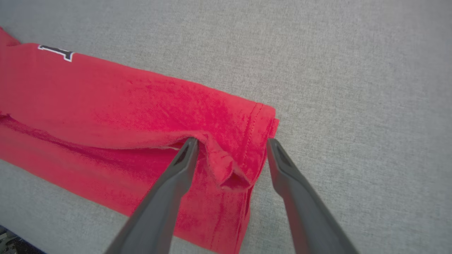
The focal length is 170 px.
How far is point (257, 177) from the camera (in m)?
0.140
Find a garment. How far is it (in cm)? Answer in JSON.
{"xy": [101, 117], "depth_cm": 17.1}
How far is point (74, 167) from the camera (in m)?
0.157
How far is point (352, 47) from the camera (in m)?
0.173
